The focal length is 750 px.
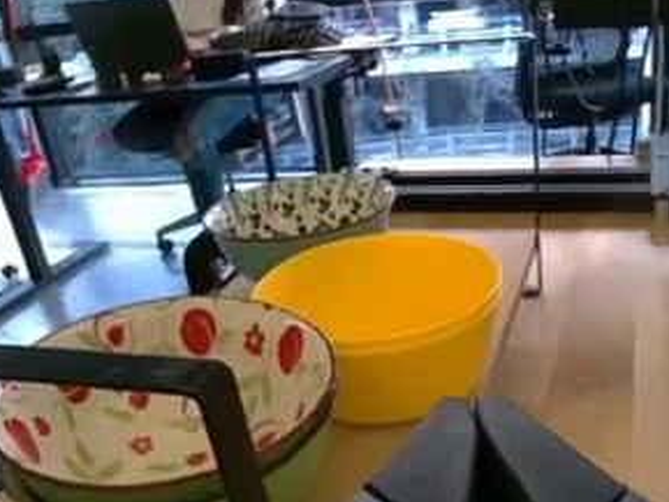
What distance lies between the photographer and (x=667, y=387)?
1.333ft

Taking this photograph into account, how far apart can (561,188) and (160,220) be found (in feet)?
9.33

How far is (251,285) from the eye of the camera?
0.52 m

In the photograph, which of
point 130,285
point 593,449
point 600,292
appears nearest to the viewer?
point 593,449

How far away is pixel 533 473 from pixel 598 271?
51.5 centimetres

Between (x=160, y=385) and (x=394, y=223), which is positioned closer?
(x=160, y=385)

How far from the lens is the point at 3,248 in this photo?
319.3 centimetres

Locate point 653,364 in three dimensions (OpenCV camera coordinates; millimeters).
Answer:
(191, 68, 430)

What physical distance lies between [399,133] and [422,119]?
0.12m

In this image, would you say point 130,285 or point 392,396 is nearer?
point 392,396

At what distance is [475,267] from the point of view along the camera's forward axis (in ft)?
1.22

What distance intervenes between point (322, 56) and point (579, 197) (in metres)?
1.56

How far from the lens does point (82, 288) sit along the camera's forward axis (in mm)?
2825

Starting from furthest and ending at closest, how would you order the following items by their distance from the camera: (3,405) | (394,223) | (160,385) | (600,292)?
(394,223) → (600,292) → (3,405) → (160,385)

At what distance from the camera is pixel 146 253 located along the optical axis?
3.03 metres

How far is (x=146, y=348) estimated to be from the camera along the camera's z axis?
12.64 inches

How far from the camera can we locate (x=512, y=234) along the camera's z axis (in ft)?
1.75

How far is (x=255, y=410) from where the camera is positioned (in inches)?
12.27

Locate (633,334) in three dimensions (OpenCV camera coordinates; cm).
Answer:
(19.2, 5.3, 46.5)

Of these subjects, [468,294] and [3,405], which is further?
[468,294]

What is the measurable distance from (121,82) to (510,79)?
1586mm

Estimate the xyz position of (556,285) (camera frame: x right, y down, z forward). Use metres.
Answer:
(0.165, 0.026, 0.544)

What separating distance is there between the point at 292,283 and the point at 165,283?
95.25 inches
